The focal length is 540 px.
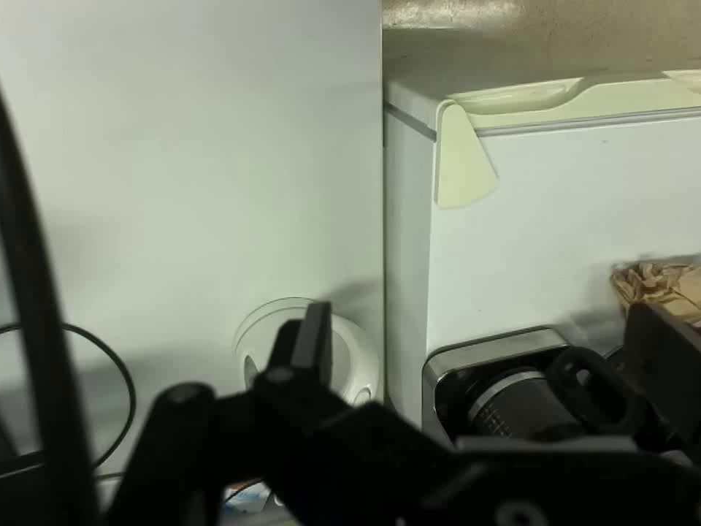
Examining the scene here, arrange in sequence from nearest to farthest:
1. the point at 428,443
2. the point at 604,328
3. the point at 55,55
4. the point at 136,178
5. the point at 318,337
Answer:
the point at 428,443
the point at 318,337
the point at 55,55
the point at 136,178
the point at 604,328

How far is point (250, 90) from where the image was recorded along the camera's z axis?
2.196 ft

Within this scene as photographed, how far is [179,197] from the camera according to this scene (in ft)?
2.314

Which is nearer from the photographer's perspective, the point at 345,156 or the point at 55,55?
the point at 55,55

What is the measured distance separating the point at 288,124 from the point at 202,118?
0.105 meters

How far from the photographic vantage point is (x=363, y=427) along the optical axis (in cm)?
9.1

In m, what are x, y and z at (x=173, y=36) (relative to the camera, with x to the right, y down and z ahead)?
(-0.202, -0.259, 0.627)

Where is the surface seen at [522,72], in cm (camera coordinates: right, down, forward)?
(23.5, -26.1, 72.2)

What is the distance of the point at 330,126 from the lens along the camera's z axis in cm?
71.0

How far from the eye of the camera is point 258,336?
0.763m

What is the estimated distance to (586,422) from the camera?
2.129ft

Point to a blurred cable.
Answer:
(12, 191)

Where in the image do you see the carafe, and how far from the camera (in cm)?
(523, 405), 64.9 cm

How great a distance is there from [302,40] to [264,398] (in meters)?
0.625

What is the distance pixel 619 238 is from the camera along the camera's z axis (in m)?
0.761

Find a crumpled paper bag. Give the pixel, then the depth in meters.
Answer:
(677, 288), 0.800 meters

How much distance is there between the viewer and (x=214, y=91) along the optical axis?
66.0 centimetres

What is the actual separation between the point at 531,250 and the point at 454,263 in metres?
0.120

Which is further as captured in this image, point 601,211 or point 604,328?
point 604,328

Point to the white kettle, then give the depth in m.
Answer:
[357, 352], 0.759 m

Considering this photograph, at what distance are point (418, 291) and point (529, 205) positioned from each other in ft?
0.603
